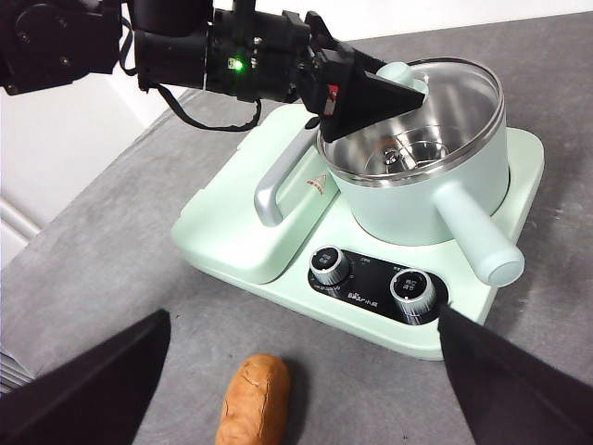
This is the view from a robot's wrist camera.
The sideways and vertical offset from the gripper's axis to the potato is 1.7 inches to the left and 7.7 inches down.
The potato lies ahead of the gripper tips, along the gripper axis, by 6.7 inches.
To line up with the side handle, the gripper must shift right.
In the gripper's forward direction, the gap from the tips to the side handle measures 5.8 inches.
